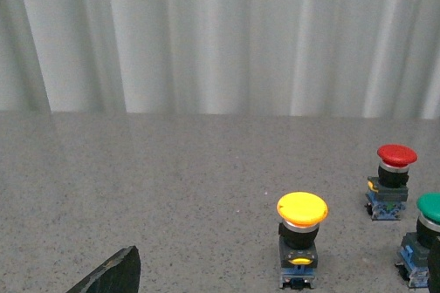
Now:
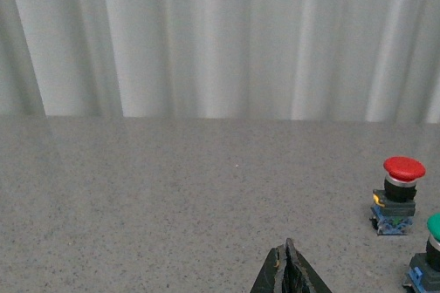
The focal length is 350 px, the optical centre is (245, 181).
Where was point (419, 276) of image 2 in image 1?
[410, 254]
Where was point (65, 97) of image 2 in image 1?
[69, 93]
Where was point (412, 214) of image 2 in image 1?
[405, 199]
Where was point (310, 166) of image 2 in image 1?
[308, 158]
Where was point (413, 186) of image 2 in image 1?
[405, 171]
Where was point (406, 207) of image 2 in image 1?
[399, 192]
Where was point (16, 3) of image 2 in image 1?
[23, 1]
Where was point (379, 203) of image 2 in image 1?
[373, 189]
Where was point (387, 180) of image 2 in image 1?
[380, 167]
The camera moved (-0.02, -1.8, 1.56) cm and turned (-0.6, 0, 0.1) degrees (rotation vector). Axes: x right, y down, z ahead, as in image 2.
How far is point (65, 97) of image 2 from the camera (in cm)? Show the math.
In image 1: (69, 93)
Lens distortion: small
Without the rotation = (69, 93) rotated by (0.6, 0, -0.1) degrees = (68, 89)
Parallax in y = 89 − 97 = -8 px, too small to triangulate
Estimated depth ≈ 65.2 cm
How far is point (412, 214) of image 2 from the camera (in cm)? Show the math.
In image 1: (405, 199)
Lens distortion: small
Without the rotation = (405, 199) rotated by (0.6, 0, -0.1) degrees = (405, 195)
Parallax in y = 195 − 214 = -19 px
Pixels from centre = 195 − 181 = 14 px
Depth = (focal length × move down − pixels from centre × move ahead) ÷ parallax = (350 × (-1.8) − 14 × 1.56) ÷ (-19) = (-630 − 21.84) ÷ (-19) = -651.84 ÷ (-19) = 34.3 cm
